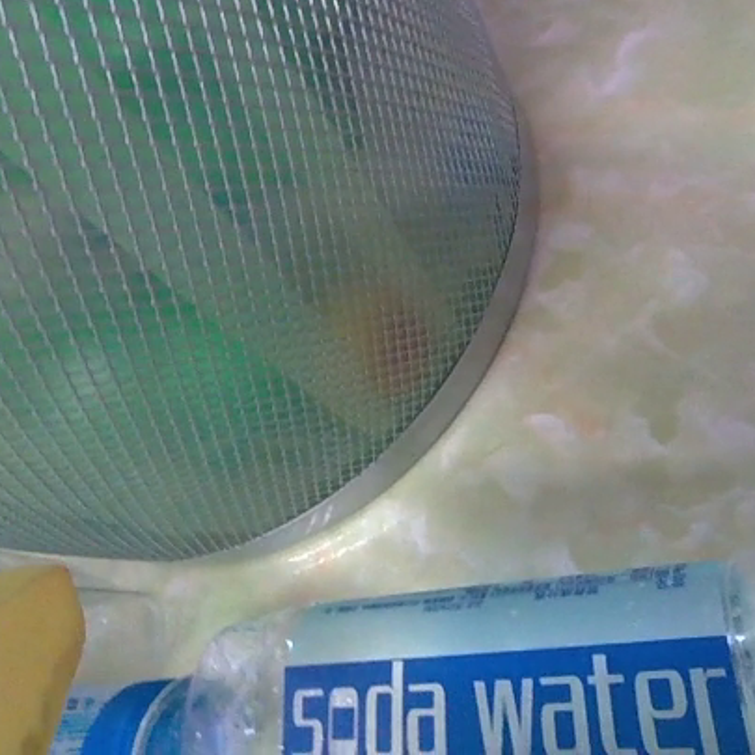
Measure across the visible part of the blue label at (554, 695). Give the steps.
Actual span: about 7.4 cm
Opposite edges: (286, 695), (739, 695)
Span in pixels = 739 - 286 = 453 px
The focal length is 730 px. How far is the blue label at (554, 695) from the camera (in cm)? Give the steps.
Distance = focal length * actual span / span in pixels = 730 * 7.4 / 453 = 11.9 cm
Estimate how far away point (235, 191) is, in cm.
11.6
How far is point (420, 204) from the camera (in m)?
0.157
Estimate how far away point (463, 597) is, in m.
0.135
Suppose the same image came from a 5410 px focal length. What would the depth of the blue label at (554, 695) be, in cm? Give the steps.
Distance = focal length * actual span / span in pixels = 5410 * 7.4 / 453 = 88.4 cm
